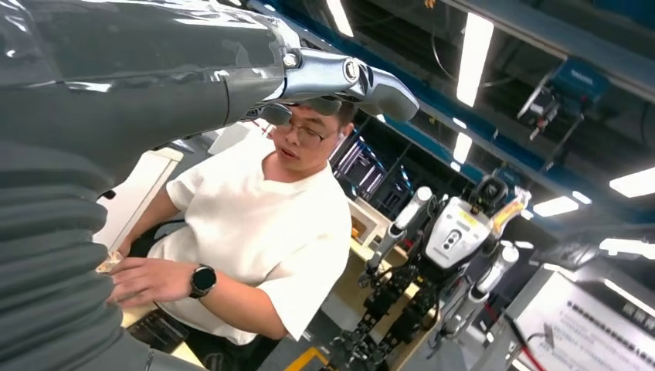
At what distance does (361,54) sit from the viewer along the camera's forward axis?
4482 mm

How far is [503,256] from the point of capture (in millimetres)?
1809

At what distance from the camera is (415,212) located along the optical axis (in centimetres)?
201.5
